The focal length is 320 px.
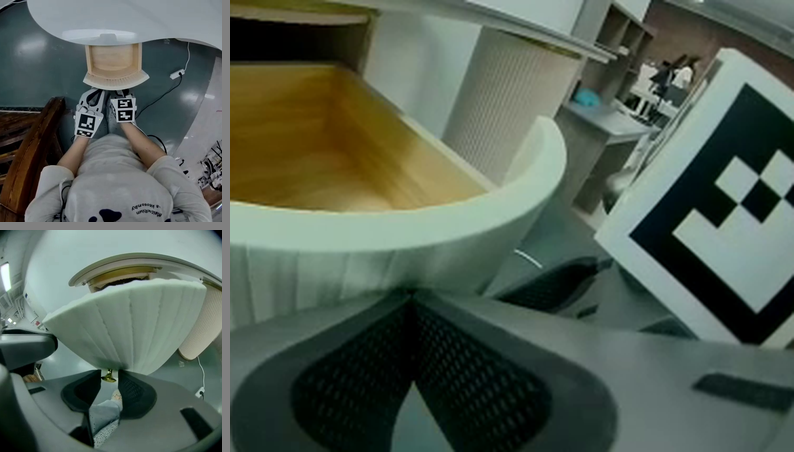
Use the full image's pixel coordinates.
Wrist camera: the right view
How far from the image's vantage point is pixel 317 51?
1.129ft

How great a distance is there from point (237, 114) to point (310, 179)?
12.0 centimetres

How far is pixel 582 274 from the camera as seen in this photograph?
0.615 ft

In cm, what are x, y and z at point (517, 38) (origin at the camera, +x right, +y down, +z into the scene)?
(3.4, -42.4, 66.5)

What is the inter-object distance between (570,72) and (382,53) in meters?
0.54

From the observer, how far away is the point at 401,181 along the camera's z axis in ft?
1.05

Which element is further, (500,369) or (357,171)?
(357,171)

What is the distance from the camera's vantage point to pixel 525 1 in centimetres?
106.8

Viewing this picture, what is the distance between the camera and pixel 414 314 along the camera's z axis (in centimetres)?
10.5

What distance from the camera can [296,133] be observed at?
0.33 metres

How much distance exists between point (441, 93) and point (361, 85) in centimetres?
83.3

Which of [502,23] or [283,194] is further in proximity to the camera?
[502,23]

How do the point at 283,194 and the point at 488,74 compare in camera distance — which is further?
the point at 488,74

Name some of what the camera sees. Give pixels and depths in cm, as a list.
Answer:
- drawer (327, 154): 34.1 cm

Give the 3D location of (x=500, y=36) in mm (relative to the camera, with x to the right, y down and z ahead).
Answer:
(-5, -444, 680)

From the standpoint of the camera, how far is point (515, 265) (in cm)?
128.1

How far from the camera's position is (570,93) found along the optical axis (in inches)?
61.11

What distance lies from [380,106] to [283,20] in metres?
0.14
